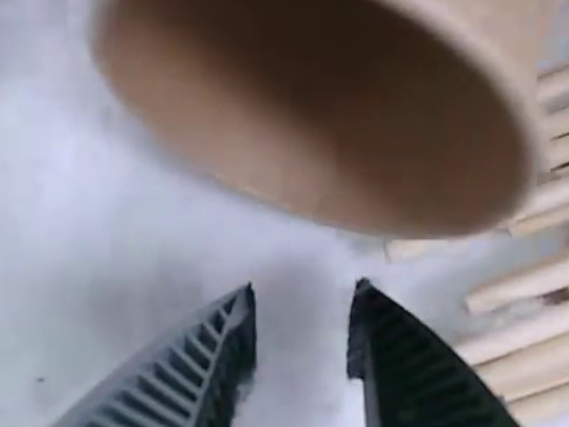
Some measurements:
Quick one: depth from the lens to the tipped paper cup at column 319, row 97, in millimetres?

It's about 133 millimetres away.

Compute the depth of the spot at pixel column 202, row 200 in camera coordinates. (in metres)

Approximately 0.139 metres.

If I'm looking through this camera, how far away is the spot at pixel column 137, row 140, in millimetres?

Its depth is about 141 millimetres.

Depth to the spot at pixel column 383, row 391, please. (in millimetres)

101 millimetres, roughly.

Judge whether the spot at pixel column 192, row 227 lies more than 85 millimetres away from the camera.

yes

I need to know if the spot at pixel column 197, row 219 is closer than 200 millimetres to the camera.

yes

